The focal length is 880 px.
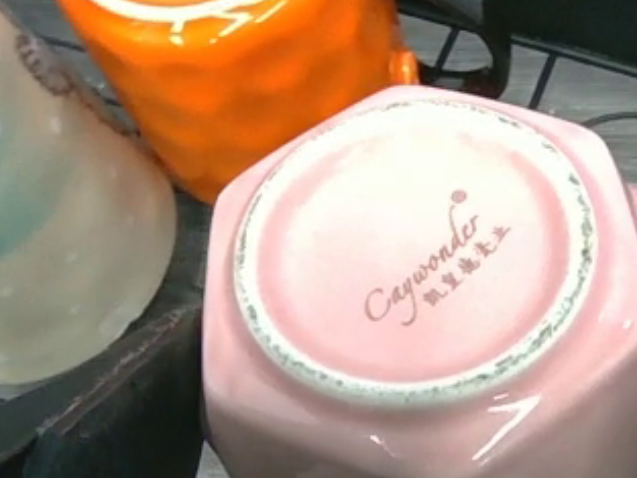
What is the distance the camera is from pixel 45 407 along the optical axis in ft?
0.36

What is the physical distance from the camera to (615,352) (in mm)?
103

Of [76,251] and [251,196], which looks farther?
[76,251]

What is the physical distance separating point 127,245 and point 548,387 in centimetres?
17.9

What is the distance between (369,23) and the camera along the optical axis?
0.785ft

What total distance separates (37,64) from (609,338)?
17.0 cm

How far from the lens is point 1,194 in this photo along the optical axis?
21.9cm

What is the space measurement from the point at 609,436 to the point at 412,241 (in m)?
0.04

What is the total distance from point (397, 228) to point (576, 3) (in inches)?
7.22

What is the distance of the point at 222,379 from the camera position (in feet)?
0.38

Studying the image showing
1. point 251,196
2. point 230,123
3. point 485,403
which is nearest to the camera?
point 485,403

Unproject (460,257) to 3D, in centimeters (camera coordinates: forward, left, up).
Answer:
(11.1, -1.8, -0.2)

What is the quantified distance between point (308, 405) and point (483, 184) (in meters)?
0.04

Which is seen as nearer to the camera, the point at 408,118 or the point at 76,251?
the point at 408,118

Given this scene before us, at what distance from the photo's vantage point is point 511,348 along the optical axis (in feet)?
0.34

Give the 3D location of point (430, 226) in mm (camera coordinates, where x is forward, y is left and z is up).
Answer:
(114, -15, 2)

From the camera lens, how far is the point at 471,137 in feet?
0.39

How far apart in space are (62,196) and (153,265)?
0.157 ft

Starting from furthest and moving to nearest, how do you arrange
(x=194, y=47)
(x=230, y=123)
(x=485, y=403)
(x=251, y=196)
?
(x=230, y=123)
(x=194, y=47)
(x=251, y=196)
(x=485, y=403)

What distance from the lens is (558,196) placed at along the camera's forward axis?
0.361 feet

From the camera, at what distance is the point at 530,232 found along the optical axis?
10.9 centimetres

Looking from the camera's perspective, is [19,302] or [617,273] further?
[19,302]

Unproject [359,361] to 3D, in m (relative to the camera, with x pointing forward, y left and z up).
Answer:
(0.107, -0.005, -0.015)
